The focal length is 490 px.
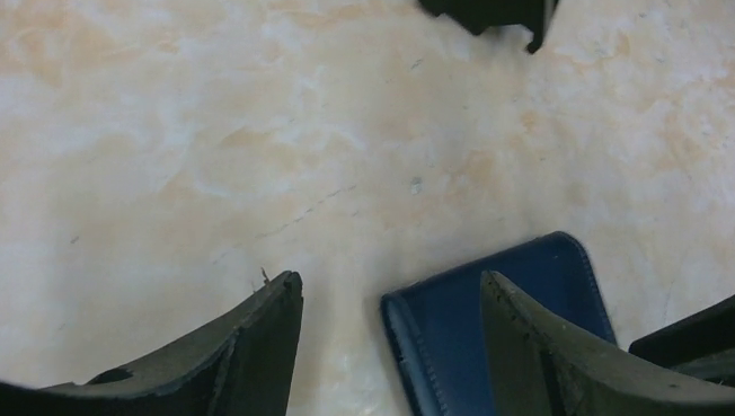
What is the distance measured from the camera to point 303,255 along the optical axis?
0.655ft

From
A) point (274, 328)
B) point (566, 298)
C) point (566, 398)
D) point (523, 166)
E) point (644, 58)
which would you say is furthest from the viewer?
point (644, 58)

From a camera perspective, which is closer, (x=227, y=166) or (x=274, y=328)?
(x=274, y=328)

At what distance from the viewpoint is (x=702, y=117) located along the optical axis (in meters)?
0.33

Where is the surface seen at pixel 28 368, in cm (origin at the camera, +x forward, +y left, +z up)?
(15.7, 10.7, -5.1)

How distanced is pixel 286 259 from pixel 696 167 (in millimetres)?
283

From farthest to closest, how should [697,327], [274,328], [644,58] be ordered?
1. [644,58]
2. [697,327]
3. [274,328]

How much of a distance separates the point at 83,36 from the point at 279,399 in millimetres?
159

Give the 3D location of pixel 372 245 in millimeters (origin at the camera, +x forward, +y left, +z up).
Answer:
(212, -2, -16)

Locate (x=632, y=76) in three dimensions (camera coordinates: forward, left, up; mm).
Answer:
(314, -175, 87)

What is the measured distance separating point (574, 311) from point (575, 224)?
0.192 feet

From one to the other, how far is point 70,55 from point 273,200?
91mm

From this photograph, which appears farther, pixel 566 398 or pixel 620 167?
pixel 620 167

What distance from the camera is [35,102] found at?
178 millimetres

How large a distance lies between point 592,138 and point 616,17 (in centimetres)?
10.2

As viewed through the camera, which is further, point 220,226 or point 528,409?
point 220,226

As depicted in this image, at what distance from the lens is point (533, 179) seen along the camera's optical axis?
0.844 feet

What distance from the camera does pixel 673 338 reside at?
18.5cm

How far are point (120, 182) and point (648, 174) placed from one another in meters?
0.29

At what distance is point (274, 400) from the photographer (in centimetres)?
11.2

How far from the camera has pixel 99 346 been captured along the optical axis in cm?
16.5

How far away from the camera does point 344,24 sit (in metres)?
0.24

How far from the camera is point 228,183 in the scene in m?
0.20
